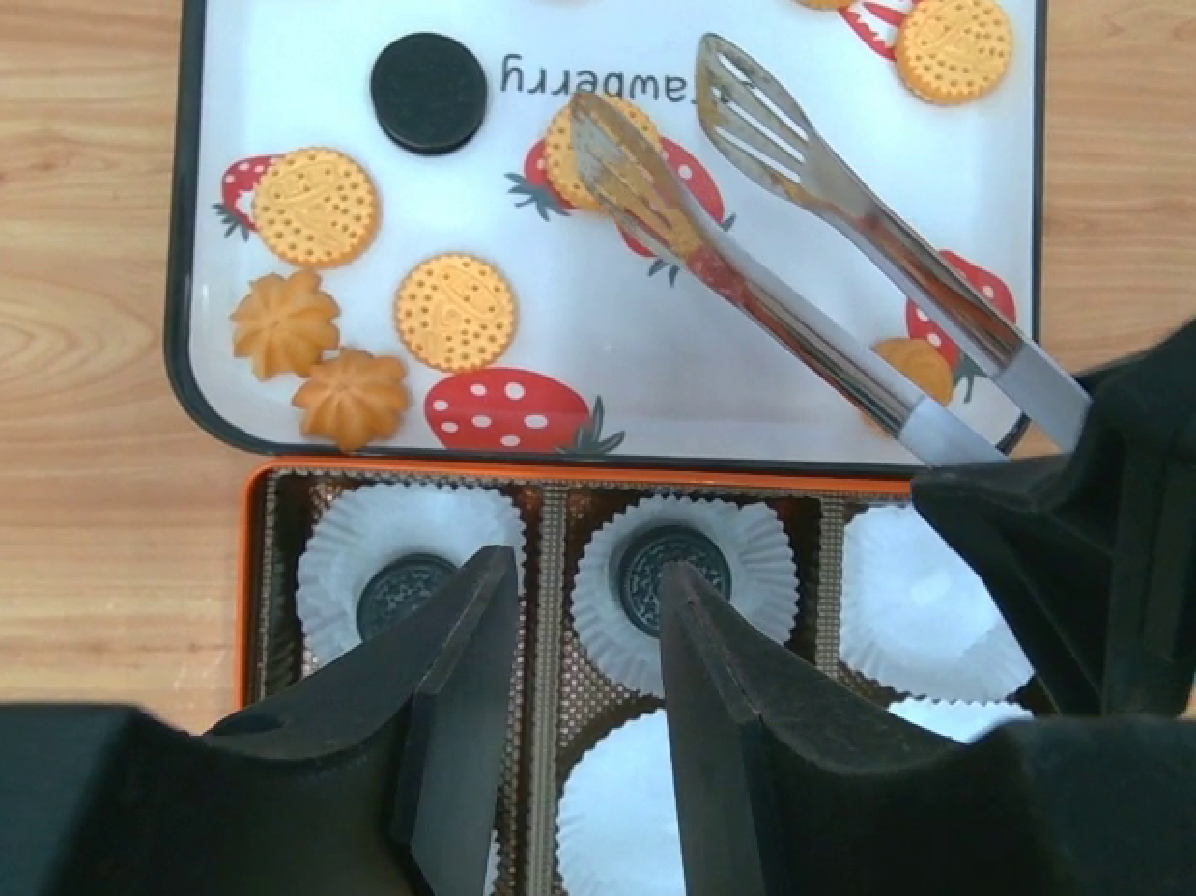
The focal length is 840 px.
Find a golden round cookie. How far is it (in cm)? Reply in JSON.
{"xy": [315, 203], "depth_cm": 32.9}
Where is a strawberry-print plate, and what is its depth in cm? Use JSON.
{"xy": [640, 377], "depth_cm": 34.8}
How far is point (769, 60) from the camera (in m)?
0.354
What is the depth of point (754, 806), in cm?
6.2
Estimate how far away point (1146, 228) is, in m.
0.372
